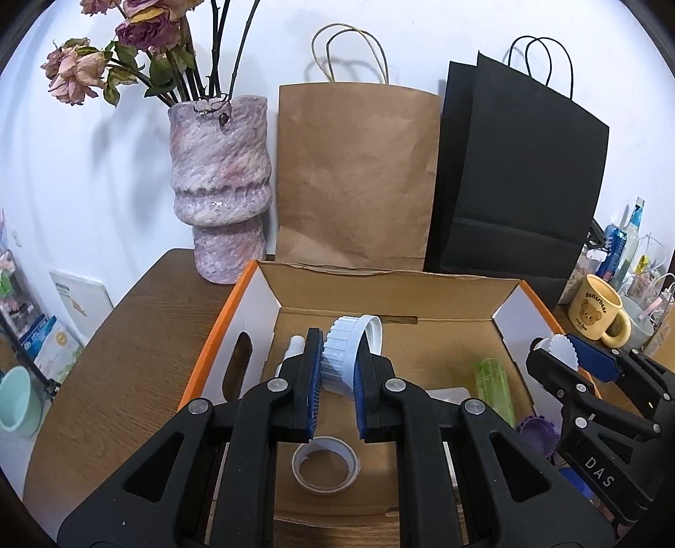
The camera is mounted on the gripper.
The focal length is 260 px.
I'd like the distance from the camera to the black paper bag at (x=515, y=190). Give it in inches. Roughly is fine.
10 in.

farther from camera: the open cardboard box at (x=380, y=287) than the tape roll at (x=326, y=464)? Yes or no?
Yes.

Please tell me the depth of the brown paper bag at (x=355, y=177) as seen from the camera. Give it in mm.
295 mm.

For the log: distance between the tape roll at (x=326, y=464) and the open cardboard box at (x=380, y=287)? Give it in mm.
186 mm.

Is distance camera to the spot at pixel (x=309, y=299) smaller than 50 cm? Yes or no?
Yes.

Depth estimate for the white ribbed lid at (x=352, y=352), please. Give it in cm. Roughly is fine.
10 cm.

